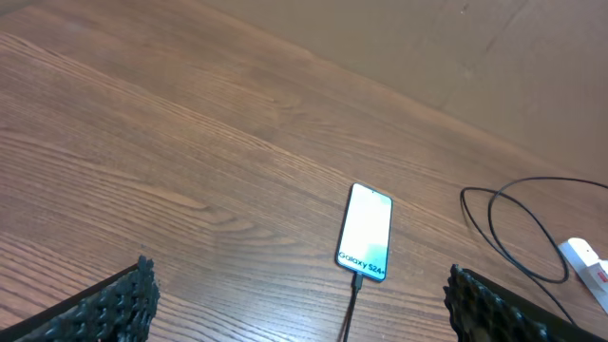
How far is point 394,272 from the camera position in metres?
0.45

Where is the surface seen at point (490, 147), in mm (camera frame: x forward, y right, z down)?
(784, 475, -61)

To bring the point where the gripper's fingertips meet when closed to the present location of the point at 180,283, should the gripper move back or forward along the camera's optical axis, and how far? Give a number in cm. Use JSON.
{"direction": "forward", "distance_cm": 25.2}

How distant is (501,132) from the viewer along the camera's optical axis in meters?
0.83

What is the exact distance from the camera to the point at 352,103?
2.313 ft

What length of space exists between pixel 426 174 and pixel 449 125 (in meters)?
0.24

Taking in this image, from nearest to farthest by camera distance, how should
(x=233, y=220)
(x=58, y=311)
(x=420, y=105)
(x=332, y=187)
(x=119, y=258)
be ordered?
1. (x=58, y=311)
2. (x=119, y=258)
3. (x=233, y=220)
4. (x=332, y=187)
5. (x=420, y=105)

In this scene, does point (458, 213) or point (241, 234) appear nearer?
point (241, 234)

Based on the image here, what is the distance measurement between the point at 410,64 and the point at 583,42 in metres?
0.35

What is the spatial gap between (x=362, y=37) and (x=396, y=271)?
55.8 centimetres

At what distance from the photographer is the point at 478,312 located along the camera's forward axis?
0.08m

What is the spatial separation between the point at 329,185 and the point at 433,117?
0.43 meters

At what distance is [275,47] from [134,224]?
546 mm

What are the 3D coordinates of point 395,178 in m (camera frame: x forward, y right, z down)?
(0.587, 0.173, 0.013)

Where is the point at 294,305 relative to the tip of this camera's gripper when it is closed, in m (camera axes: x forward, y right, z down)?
(0.278, -0.012, 0.129)

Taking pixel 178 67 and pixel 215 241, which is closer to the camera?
pixel 215 241

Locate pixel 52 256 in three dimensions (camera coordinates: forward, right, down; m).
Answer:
(0.322, -0.265, 0.090)

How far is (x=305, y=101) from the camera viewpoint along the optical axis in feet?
2.12

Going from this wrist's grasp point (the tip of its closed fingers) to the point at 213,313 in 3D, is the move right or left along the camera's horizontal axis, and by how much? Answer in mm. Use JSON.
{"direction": "left", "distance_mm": 100}

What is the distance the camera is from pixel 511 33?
67.8 cm

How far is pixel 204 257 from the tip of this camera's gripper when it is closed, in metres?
0.31

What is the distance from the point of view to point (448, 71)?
0.76 metres

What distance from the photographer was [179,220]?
1.287 ft

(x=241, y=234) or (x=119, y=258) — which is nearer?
(x=119, y=258)

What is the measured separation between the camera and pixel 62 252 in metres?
0.33

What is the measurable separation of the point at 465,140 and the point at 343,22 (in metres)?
0.42

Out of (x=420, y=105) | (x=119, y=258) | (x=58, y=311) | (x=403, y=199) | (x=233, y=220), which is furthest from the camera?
(x=420, y=105)
